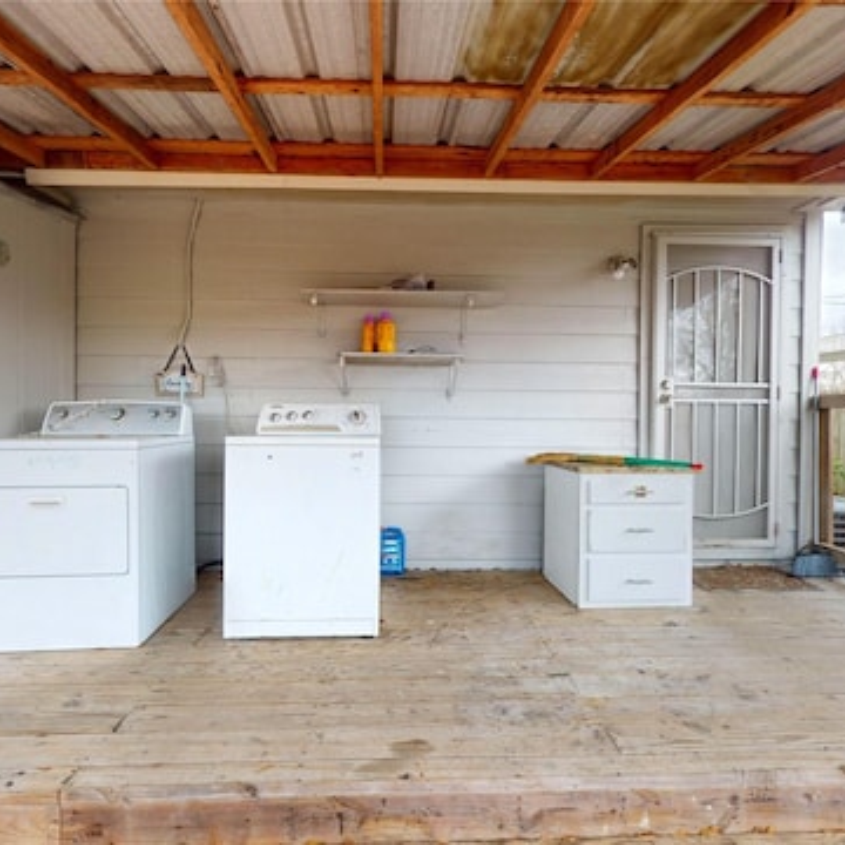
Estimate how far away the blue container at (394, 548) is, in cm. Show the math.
Edges: (393, 526), (392, 576)
Real span ~ 30.6 cm
Apparent span = sqrt((393 - 392)**2 + (576 - 526)**2) = 50 px
Focal length ~ 600 px
Depth = focal length * real span / apparent span = 600 * 30.6 / 50 = 367.2 cm
